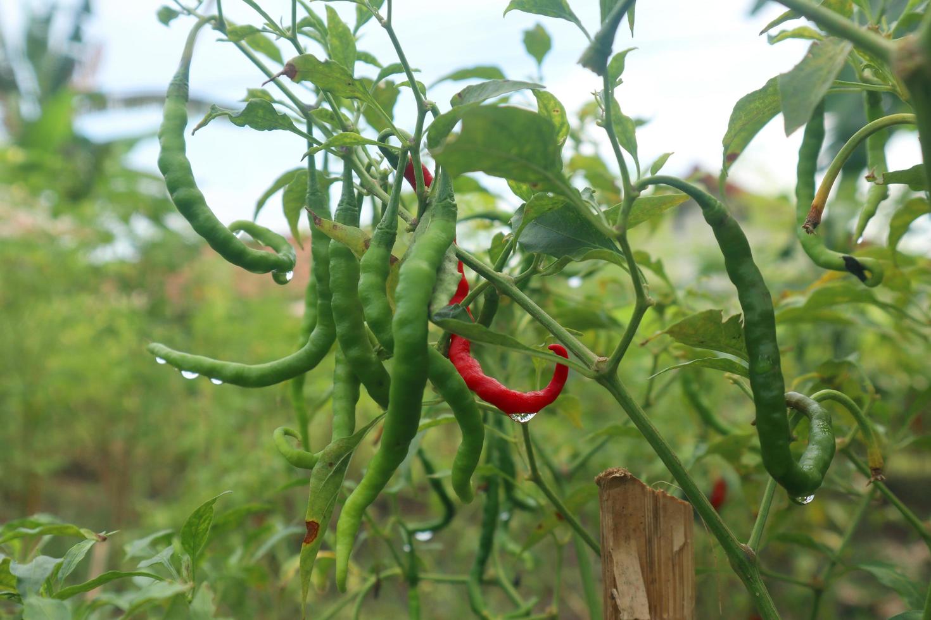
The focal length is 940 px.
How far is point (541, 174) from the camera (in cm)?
25.9
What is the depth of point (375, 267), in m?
0.271
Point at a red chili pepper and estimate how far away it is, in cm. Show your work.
Position in the image: (500, 390)
Edges: (449, 360), (558, 396)
Apparent span = √((558 − 449)² + (396 − 360)²) = 115 px
Physical span ≈ 3.6 cm
Distance from the camera = focal length × physical span ÷ apparent span = 940 × 3.6 ÷ 115 = 29.4 cm
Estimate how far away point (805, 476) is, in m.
0.273
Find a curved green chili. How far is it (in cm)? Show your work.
Position in the image: (403, 368)
Edges: (344, 588), (448, 176)
Apparent span = √((448 − 344)² + (588 − 176)²) = 425 px
Physical span ≈ 11.9 cm
Distance from the camera = focal length × physical span ÷ apparent span = 940 × 11.9 ÷ 425 = 26.3 cm
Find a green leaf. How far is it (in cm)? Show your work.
Position in the image: (325, 497)
Edges: (301, 598), (379, 415)
Apparent span = √((379 − 301)² + (598 − 415)²) = 199 px
Physical span ≈ 6.3 cm
Distance from the camera = focal length × physical span ÷ apparent span = 940 × 6.3 ÷ 199 = 29.8 cm
